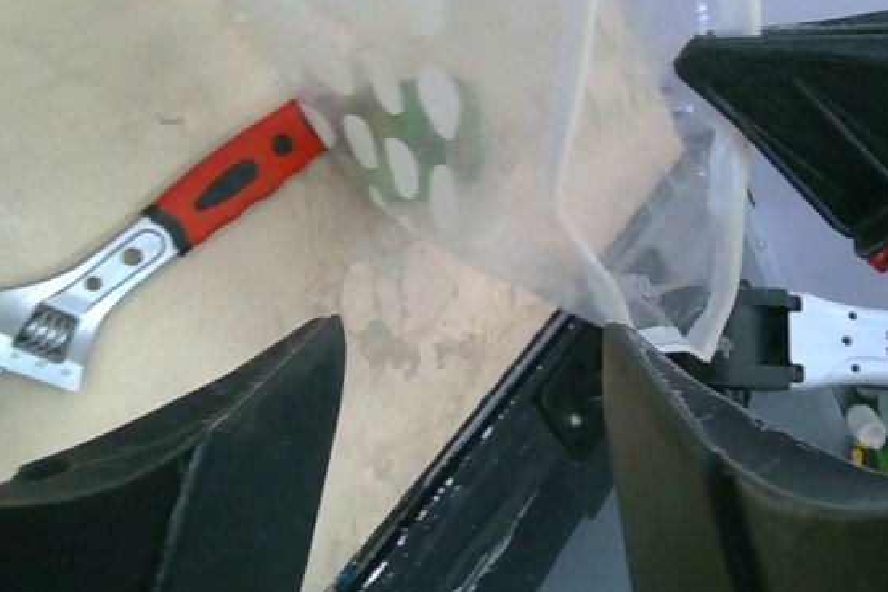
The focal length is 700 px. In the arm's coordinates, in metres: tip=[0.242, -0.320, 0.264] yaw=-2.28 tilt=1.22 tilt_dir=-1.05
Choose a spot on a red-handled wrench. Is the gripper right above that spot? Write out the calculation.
Red-handled wrench: at (23, 328)
Going straight down, the gripper lands at: (137, 362)
Gap right in the image ≈ -0.050 m
Gap up in the image ≈ 0.012 m
Image right, in the arm's axes = (cos(yaw), sin(yaw)) = (cos(-2.28), sin(-2.28)) = (-0.651, -0.759)
Image up, in the arm's axes = (-sin(yaw), cos(yaw)) = (0.759, -0.651)
Move = gap right × image right + gap up × image up = -0.050 × (-0.651, -0.759) + 0.012 × (0.759, -0.651) = (0.042, 0.030) m
Target = tip + move = (0.242, -0.320) + (0.042, 0.030) = (0.284, -0.290) m
Length of the move = √(0.042² + 0.030²) = 0.052 m
Lined up (within 0.02 m)? 0.052 ≥ 0.02, so no
